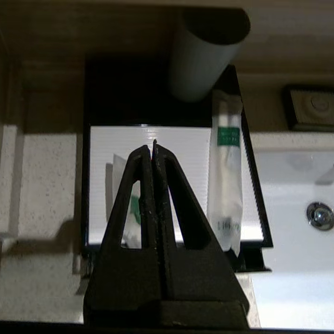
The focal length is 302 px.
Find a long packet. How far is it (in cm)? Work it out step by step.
Location: (225, 186)
Edge pixels: (208, 173), (241, 174)
Span in the image = sqrt((241 - 208)**2 + (174 - 173)**2) = 33 px
Real span ~ 3.9 cm
Distance from the camera = focal length * real span / span in the image = 302 * 3.9 / 33 = 35.7 cm
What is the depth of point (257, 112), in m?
0.486
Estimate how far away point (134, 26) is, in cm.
38.3
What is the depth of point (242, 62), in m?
0.452
